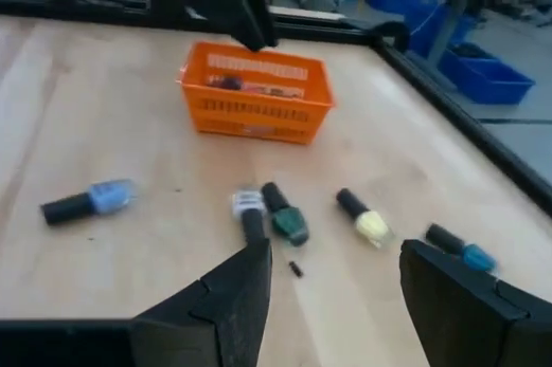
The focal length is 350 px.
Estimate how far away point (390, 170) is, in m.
0.37
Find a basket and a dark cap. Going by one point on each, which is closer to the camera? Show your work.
Basket: pixel (241, 112), depth ≈ 33.8 cm
Dark cap: pixel (73, 207), depth ≈ 24.4 cm
Depths: 24.4 < 33.8
Closer to the camera: dark cap
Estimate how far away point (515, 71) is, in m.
2.87
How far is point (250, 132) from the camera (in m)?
0.36
